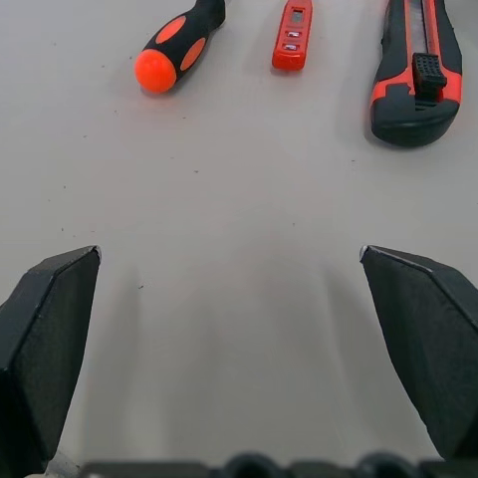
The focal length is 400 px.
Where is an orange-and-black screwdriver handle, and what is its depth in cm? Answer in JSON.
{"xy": [174, 49], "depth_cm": 19.1}
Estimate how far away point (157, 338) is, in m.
0.13
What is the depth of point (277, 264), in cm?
14.6
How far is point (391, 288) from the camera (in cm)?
9.0
